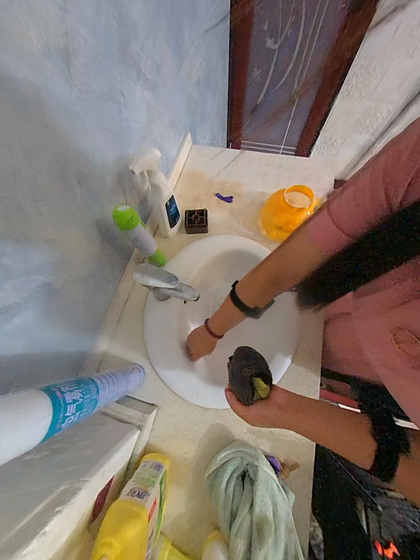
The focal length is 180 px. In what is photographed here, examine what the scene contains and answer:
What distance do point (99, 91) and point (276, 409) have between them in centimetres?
68.6

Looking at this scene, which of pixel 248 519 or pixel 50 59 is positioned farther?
pixel 248 519

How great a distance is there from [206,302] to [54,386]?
0.43 m

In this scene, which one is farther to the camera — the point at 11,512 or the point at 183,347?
the point at 183,347

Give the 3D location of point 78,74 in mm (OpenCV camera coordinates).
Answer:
(-233, -364, 318)

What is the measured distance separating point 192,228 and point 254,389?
1.640ft

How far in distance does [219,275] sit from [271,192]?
15.29 inches

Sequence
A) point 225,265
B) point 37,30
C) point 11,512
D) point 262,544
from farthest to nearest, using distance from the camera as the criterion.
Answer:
point 225,265 → point 262,544 → point 37,30 → point 11,512

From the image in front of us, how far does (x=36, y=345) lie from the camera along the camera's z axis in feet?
1.11

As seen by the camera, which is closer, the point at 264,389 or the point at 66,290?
the point at 264,389

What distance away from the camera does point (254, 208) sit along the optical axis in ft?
2.17

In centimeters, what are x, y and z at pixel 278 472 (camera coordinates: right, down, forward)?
(15.0, 42.1, 39.3)

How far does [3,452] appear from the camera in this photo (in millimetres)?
180

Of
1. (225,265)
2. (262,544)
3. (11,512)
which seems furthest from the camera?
(225,265)

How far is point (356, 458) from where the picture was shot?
0.804ft

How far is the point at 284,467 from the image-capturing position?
1.322 ft

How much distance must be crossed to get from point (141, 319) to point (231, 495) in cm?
45.2

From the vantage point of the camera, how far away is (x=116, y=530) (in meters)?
0.25

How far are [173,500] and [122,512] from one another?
0.650 ft

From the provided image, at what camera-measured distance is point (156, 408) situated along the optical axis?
0.46 metres

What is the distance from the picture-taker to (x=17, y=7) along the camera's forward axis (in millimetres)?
229

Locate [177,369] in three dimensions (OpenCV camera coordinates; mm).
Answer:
(-91, 250, 499)

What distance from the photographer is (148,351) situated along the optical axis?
519 mm
